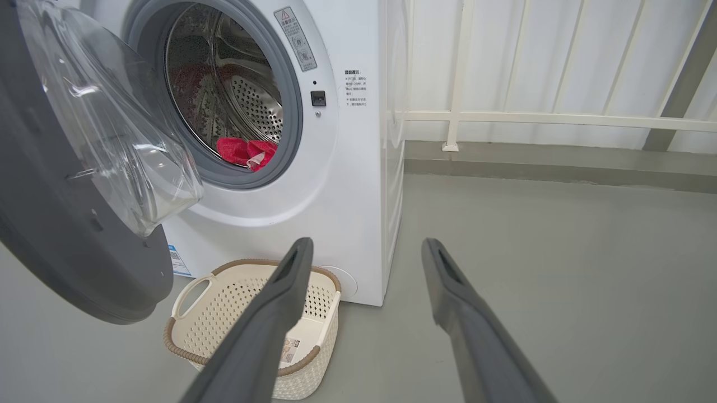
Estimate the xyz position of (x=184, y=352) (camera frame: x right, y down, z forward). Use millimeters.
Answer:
(-275, 244, 439)

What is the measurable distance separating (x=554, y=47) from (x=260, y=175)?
48.52 inches

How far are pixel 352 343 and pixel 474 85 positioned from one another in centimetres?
114.9

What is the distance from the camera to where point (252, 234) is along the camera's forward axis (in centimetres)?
60.3

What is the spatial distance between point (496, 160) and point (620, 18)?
664 millimetres

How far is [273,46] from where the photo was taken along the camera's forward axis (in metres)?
0.403

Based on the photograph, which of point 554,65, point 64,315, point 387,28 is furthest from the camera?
point 554,65

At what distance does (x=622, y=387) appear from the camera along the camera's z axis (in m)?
0.463

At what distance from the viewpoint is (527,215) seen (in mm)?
937

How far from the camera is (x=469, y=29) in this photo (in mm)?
1068

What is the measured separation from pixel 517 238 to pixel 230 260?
0.817m

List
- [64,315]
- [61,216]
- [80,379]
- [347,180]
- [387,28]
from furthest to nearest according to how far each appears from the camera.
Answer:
[64,315] > [80,379] > [347,180] > [387,28] > [61,216]

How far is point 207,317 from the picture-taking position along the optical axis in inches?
22.40

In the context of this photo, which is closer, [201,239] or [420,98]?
[201,239]

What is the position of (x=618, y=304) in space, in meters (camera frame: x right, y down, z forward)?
(0.607, 0.238, 0.610)

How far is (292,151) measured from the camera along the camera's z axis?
487mm

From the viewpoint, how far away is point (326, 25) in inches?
14.12

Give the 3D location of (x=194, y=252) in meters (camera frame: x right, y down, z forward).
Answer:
(-0.403, 0.130, 0.692)

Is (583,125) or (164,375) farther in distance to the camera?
(583,125)

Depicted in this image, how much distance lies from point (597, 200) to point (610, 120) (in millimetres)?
396

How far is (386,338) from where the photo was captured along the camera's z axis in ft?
1.930

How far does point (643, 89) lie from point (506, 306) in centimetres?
114.1

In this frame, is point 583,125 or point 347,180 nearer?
point 347,180
